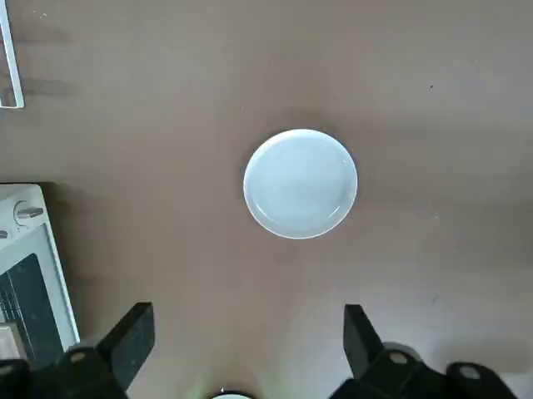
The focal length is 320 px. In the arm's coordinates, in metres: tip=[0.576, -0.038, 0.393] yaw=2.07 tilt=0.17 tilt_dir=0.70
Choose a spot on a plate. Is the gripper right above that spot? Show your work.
Plate: at (301, 174)
Going straight down, the gripper lands at: (258, 166)
Gap right in the image ≈ 0.071 m
Gap up in the image ≈ -0.017 m
Image right, in the arm's axes = (cos(yaw), sin(yaw)) = (cos(2.07), sin(2.07)) = (-0.479, 0.878)
Image up, in the arm's axes = (-sin(yaw), cos(yaw)) = (-0.878, -0.479)
Move = gap right × image right + gap up × image up = 0.071 × (-0.479, 0.878) + (-0.017) × (-0.878, -0.479) = (-0.019, 0.070) m
Goal = tip + move = (0.576, -0.038) + (-0.019, 0.070) = (0.557, 0.032) m
Length of the move = √((-0.019)² + 0.070²) = 0.073 m
Lined up (within 0.02 m)? 0.073 ≥ 0.02, so no
